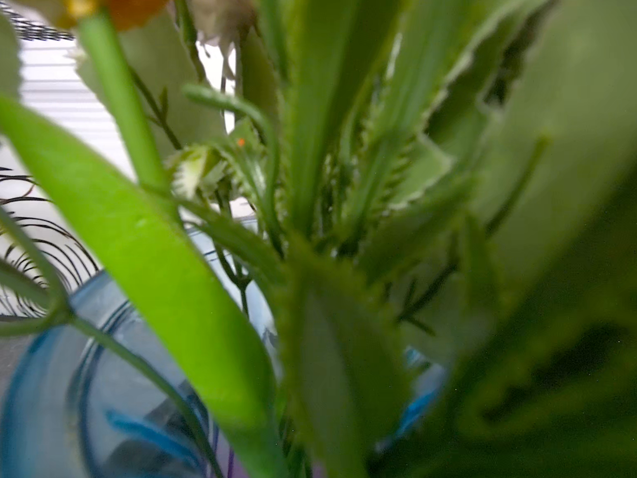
Of the two, the point at (45, 249) and the point at (385, 441), which is closest to the camera?
The point at (385, 441), I think.
The point at (13, 181) and the point at (395, 458): which is further from the camera?
It's the point at (13, 181).
Looking at this photo, is the point at (60, 248) or the point at (186, 447) farther from where the picture was taken?
It's the point at (60, 248).
Work out how far the point at (12, 71) is from the camera's viewpoint.
About 0.065m.
